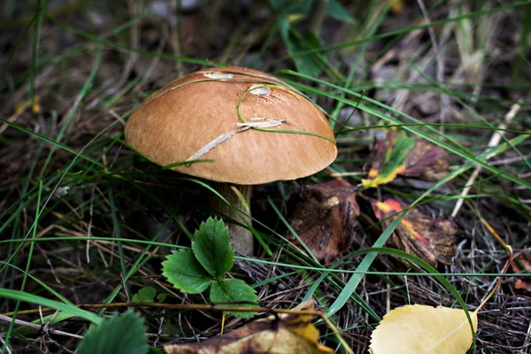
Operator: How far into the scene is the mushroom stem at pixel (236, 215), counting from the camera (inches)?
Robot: 8.3 inches
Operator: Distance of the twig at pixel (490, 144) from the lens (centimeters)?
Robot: 25.4 centimeters
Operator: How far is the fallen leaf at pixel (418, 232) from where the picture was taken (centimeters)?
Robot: 20.3 centimeters
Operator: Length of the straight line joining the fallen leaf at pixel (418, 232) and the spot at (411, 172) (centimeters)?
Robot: 3.1 centimeters
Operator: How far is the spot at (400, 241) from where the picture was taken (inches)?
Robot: 7.9 inches
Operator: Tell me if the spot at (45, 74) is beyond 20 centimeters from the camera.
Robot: Yep
